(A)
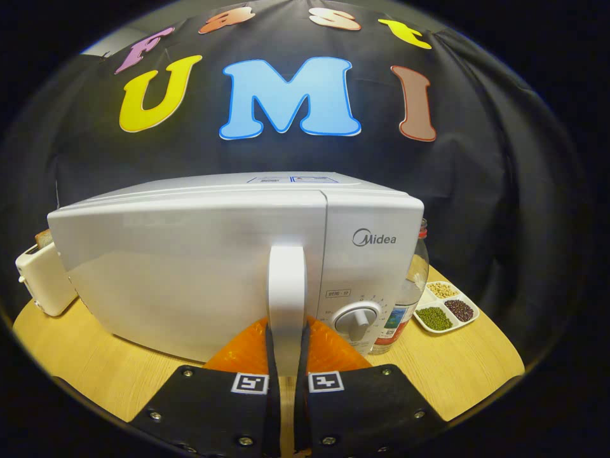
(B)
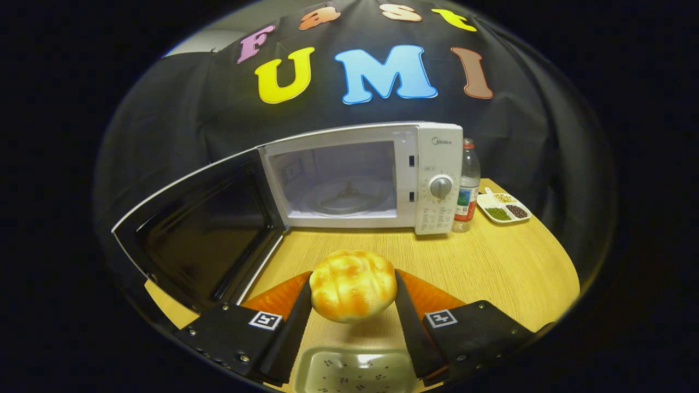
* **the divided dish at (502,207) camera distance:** 359 millimeters
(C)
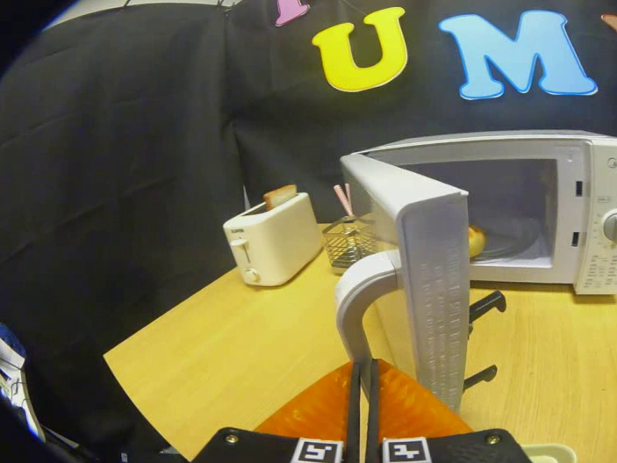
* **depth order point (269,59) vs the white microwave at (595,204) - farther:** point (269,59)
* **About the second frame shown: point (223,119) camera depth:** 633 millimeters
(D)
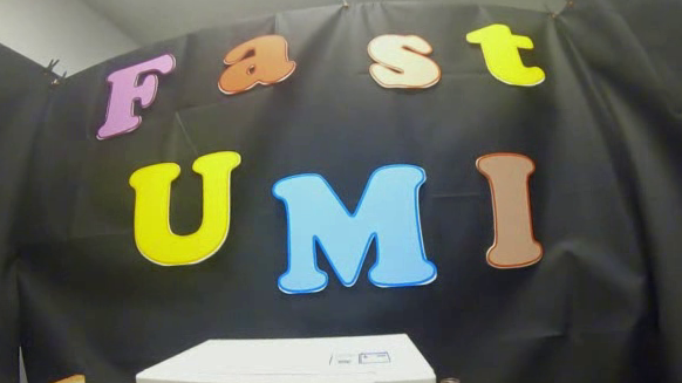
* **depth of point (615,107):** 818 millimeters
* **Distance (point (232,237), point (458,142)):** 581 millimeters
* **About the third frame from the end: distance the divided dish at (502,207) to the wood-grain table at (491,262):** 224 millimeters
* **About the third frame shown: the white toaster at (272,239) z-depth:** 551 millimeters
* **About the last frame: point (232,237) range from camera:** 853 millimeters
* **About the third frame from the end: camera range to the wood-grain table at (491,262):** 235 millimeters
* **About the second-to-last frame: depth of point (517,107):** 474 millimeters
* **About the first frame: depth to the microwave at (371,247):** 122 millimeters
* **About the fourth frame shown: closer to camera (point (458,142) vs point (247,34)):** point (458,142)
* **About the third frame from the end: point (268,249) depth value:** 328 millimeters
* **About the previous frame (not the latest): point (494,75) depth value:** 474 millimeters
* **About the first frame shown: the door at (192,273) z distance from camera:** 116 millimeters
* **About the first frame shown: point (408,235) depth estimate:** 122 millimeters
